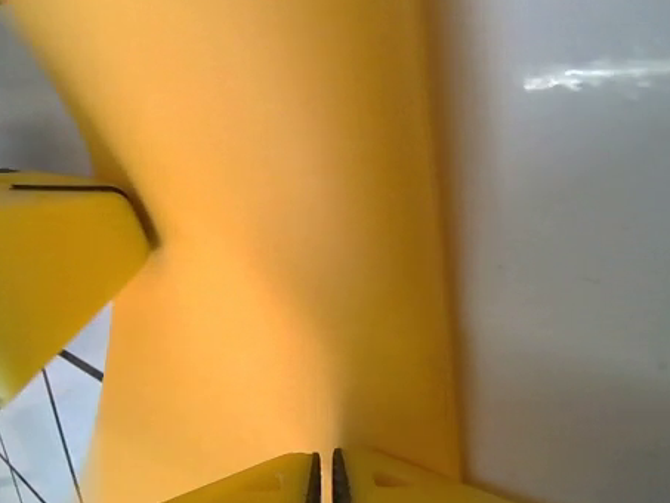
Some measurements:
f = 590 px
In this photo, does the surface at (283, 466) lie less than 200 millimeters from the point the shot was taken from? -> yep
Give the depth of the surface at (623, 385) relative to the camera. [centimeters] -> 6.0 centimeters
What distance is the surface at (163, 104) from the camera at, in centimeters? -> 10.2 centimeters
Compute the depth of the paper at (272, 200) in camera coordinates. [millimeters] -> 89 millimeters
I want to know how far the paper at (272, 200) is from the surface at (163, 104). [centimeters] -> 3.0 centimeters
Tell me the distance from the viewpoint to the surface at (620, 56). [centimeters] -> 5.2 centimeters
